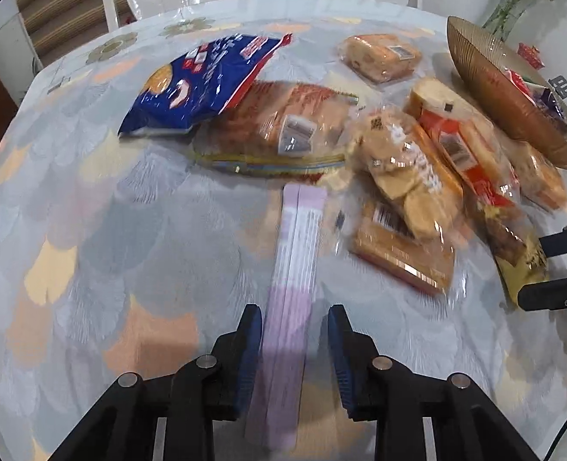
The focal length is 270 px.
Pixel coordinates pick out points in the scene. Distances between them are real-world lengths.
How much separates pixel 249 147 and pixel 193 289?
0.08 meters

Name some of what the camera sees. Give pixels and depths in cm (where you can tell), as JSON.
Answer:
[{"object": "wrapped cake", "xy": [381, 57], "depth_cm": 18.6}, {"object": "round brown woven tray", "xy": [506, 98]}, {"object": "blue bag", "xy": [205, 81], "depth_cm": 13.0}, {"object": "red-labelled pack", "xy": [467, 158], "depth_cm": 12.1}, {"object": "long lilac snack pack", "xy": [292, 283], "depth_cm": 13.3}]

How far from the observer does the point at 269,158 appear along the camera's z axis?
0.451 feet

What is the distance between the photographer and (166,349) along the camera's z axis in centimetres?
11.4

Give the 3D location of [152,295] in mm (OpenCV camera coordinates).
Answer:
(-69, 33, 124)

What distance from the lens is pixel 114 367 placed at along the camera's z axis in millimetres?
106

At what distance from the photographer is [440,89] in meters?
0.17

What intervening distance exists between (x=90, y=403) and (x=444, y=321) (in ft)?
0.69

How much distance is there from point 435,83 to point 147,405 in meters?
0.27

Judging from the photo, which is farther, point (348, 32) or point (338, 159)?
point (348, 32)

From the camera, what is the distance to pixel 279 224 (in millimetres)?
145

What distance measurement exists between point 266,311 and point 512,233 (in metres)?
0.16

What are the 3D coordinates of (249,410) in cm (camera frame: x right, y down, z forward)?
(-1.7, 8.6, 10.5)

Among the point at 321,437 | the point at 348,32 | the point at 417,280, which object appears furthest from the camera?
the point at 348,32

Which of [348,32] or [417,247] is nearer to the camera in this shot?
[417,247]

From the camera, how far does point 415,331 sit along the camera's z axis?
126 mm

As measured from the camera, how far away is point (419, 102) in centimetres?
16.3

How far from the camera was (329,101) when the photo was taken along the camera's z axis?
0.507ft
